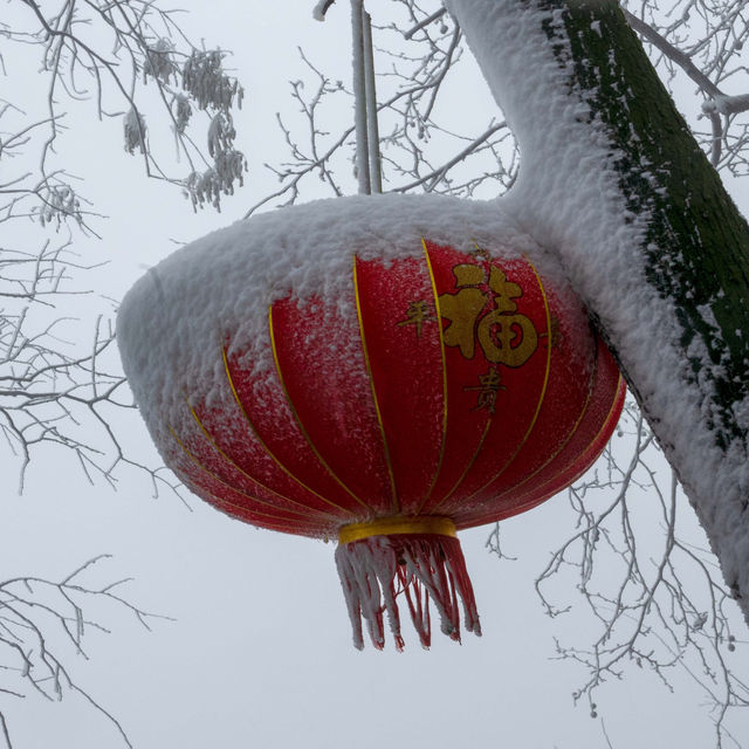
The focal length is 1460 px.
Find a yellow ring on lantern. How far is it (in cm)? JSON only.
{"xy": [397, 527], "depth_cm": 168.0}
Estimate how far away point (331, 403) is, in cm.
154.8
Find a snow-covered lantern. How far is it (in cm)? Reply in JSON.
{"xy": [373, 385], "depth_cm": 153.5}
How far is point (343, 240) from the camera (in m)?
1.571
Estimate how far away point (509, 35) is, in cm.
163.7
